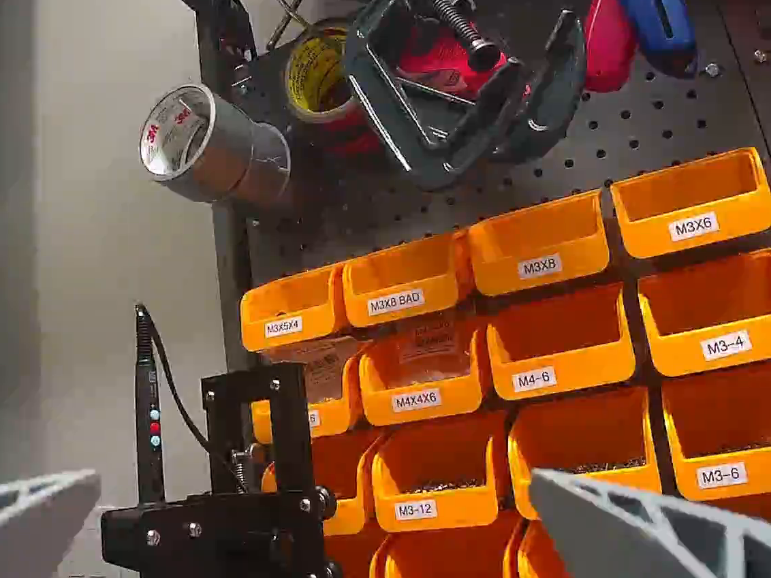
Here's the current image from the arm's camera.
Question: Measuring sideways from the tape roll at (201,147), which edge of the frame, right or left, could a ruler reach only in the longest distance?
Answer: Right

Question: After a top-bottom mirror of this image, would the tape roll at (201,147) sit in the right or left half?
Answer: Left

